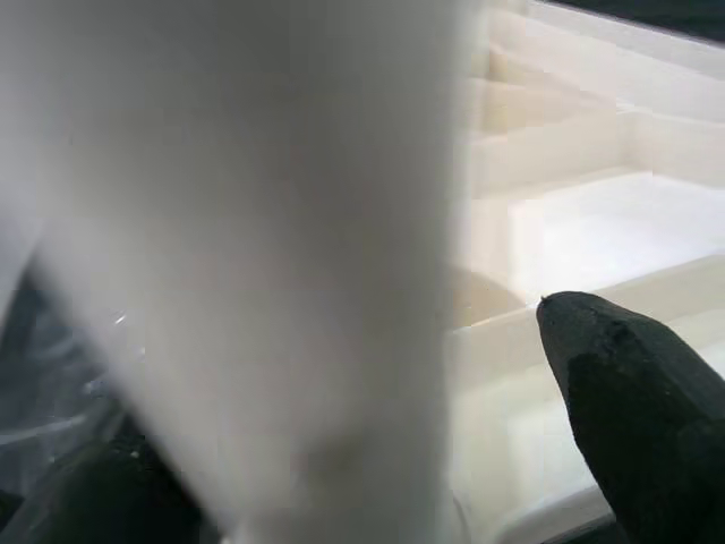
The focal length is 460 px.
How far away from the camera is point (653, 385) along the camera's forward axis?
7.1 centimetres

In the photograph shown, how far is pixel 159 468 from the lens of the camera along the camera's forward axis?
0.222 feet

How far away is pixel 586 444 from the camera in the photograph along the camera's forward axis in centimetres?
7.5

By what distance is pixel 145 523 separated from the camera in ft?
0.21

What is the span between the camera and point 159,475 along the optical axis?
6.8cm

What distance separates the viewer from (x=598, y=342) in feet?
0.25

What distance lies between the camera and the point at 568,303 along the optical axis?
77 mm

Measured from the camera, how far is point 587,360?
0.08 m
